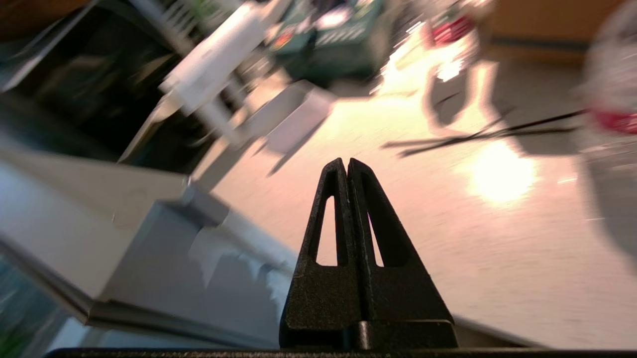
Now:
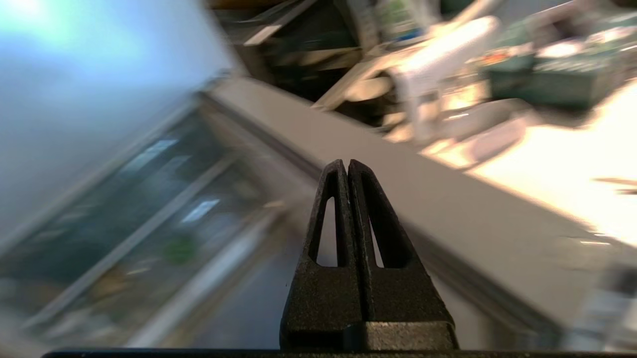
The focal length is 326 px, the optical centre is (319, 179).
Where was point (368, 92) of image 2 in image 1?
[168, 108]
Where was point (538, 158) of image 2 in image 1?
[338, 135]
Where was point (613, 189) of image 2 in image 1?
[394, 154]
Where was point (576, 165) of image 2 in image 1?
[367, 134]
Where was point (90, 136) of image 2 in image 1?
out of view
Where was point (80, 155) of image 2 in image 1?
out of view
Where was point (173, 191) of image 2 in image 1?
out of view
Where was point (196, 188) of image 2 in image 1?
out of view
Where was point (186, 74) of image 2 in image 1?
out of view
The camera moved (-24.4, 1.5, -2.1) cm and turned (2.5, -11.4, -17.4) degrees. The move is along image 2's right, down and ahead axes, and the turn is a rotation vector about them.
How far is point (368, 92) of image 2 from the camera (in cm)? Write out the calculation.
Match in image 1: (168, 108)
Lens distortion: small
Without the rotation = (168, 108) rotated by (-2.5, 11.4, 17.4) degrees = (265, 97)
Parallax in x = 265 - 368 = -103 px
Pixels from centre = 265 - 319 = -54 px
Depth = (focal length * move right - pixels from centre * move ahead) / parallax = (326 * (-24.4) - (-54) * (-2.1)) / (-103) = (-7954.4 - 113.4) / (-103) = -8067.8 / (-103) = 78.3 cm
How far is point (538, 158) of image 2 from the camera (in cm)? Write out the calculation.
Match in image 1: (338, 135)
Lens distortion: small
Without the rotation = (338, 135) rotated by (-2.5, 11.4, 17.4) degrees = (414, 166)
Parallax in x = 414 - 538 = -124 px
Pixels from centre = 414 - 319 = 95 px
Depth = (focal length * move right - pixels from centre * move ahead) / parallax = (326 * (-24.4) - 95 * (-2.1)) / (-124) = (-7954.4 - (-199.5)) / (-124) = -7754.9 / (-124) = 62.5 cm
